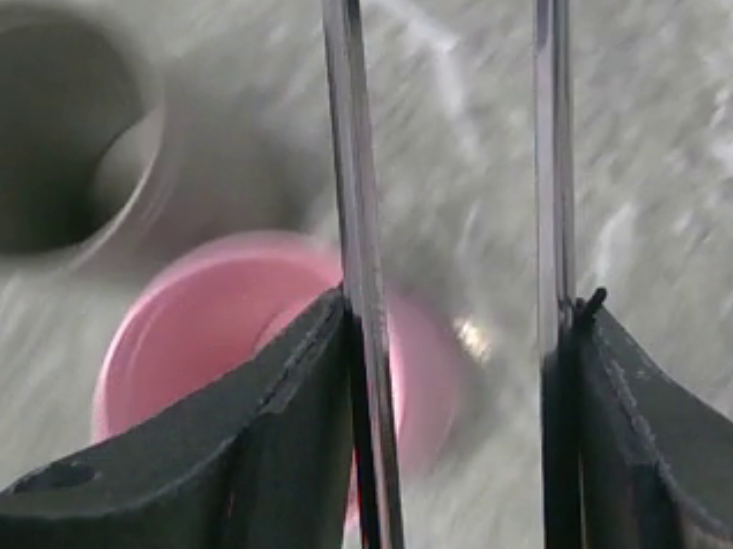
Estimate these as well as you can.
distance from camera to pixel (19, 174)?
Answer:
42.5cm
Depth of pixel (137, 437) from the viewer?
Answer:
9.3cm
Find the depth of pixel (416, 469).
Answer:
44.5cm
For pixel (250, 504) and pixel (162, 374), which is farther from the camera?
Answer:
pixel (162, 374)
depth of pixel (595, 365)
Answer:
11.0cm
